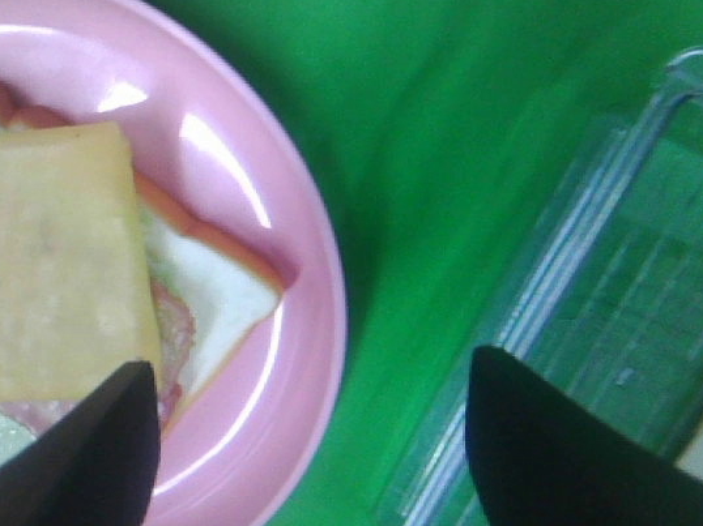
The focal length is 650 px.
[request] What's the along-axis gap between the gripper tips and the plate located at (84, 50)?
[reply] 106 millimetres.
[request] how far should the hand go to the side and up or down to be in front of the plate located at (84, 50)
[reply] Left 64 millimetres; up 53 millimetres.
